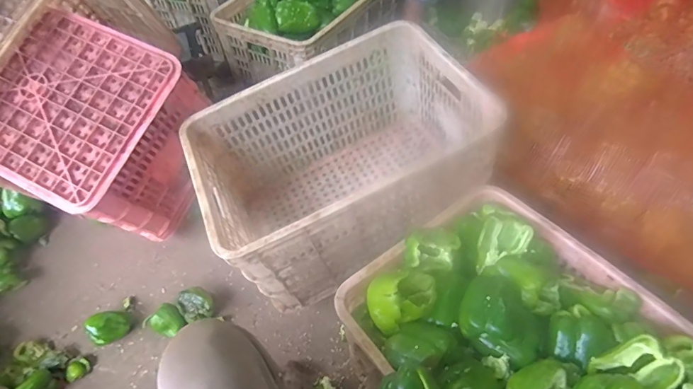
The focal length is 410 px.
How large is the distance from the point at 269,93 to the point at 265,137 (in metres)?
0.12

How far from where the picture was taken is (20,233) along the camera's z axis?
1.14 meters

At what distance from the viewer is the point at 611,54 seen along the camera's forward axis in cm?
90.7

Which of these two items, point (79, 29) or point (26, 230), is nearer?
point (79, 29)

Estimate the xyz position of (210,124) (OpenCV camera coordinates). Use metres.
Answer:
(-0.287, -0.147, 0.868)

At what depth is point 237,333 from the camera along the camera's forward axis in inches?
16.82

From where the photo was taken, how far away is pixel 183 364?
0.39 meters

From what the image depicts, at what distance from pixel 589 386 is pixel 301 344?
1.872 feet

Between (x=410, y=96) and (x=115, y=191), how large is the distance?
0.71m

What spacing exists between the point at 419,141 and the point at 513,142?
9.86 inches

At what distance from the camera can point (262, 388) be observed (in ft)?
1.30

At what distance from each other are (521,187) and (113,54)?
923 millimetres

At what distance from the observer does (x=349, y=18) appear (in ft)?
4.22

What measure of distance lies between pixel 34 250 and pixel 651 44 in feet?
5.60

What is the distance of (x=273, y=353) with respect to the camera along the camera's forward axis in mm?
897

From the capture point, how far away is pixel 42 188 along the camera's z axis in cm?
78.5

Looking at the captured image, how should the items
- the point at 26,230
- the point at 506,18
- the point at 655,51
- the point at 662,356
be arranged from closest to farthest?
the point at 662,356 → the point at 655,51 → the point at 26,230 → the point at 506,18

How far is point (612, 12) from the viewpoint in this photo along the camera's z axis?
1.20 m

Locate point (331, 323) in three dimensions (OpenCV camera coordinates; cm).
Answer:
(-3.4, 28.6, 90.8)

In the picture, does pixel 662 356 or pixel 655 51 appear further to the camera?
pixel 655 51

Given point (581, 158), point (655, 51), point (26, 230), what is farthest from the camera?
point (26, 230)

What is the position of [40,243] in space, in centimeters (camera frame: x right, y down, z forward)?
(-86.2, 13.9, 115.6)
